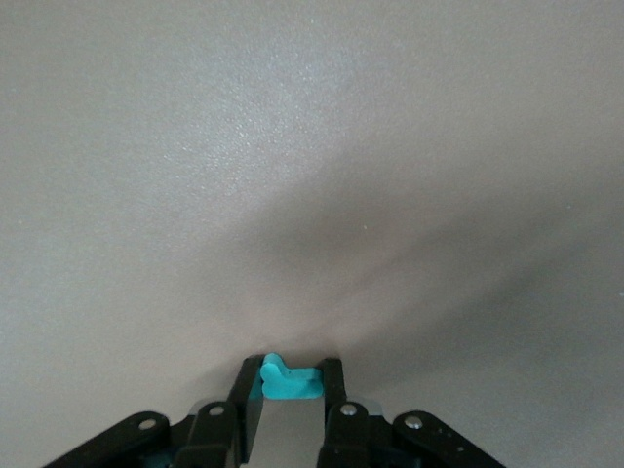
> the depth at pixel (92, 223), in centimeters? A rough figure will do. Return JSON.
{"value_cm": 15}
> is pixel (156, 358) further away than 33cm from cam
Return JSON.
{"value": false}
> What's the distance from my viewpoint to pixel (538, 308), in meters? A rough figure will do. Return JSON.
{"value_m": 0.15}
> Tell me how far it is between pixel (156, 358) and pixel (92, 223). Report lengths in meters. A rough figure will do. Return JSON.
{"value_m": 0.06}
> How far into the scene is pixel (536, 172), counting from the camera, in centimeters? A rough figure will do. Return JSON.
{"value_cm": 14}
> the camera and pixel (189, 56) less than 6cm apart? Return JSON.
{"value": false}
